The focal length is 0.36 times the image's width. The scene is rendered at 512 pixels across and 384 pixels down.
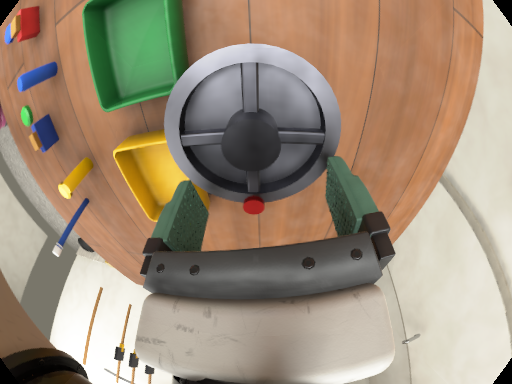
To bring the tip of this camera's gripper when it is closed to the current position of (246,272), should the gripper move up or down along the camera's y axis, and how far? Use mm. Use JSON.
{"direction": "down", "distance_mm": 31}

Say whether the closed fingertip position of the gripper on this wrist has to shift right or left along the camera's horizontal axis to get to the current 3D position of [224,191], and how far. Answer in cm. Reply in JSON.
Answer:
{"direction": "left", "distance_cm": 2.9}

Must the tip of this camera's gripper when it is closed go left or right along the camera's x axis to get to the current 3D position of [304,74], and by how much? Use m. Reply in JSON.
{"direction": "right", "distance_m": 0.024}

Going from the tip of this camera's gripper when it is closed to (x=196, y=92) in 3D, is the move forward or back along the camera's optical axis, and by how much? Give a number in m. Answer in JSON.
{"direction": "back", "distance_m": 0.028}

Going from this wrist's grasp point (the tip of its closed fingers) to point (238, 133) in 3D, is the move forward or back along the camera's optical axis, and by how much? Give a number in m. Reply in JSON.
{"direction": "back", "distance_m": 0.030}

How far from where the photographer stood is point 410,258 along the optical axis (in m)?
1.062

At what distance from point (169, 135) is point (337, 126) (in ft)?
0.369

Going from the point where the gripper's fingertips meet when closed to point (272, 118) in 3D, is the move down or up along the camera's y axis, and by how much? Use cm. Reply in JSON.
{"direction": "up", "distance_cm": 4.5}

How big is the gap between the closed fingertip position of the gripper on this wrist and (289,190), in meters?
0.027

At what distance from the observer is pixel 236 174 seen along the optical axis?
0.493 ft

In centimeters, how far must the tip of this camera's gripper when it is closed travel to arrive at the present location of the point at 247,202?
2.3

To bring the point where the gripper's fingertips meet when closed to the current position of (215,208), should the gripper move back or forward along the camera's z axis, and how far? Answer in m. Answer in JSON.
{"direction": "forward", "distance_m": 0.129}

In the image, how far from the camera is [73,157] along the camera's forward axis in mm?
190

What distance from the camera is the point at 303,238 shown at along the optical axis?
0.314m

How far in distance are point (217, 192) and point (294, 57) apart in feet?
0.371

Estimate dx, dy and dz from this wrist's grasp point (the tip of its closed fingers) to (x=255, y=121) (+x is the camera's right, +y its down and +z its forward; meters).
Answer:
(-0.004, -0.036, -0.035)

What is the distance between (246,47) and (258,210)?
12.1 cm

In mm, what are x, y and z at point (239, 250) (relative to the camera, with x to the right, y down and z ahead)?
(-6, 23, 68)

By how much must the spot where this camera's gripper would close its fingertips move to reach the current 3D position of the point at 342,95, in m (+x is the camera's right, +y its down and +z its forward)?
(0.081, -0.091, 0.017)

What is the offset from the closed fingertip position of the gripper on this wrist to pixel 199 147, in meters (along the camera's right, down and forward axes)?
(-0.046, -0.031, 0.001)
